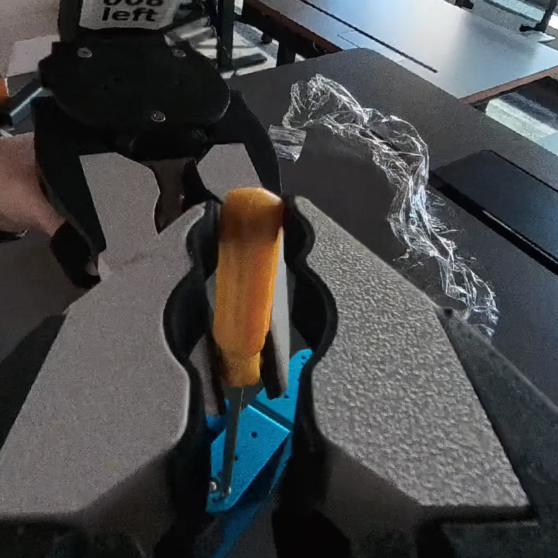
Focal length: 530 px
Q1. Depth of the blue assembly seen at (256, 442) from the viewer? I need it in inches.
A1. 9.9 in

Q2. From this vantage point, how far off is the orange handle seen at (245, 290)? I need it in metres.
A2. 0.150 m

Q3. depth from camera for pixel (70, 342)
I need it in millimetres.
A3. 88 mm

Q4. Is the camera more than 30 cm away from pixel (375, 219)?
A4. Yep

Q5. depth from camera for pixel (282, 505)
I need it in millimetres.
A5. 314 mm

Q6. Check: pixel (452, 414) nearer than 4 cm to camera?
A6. Nope

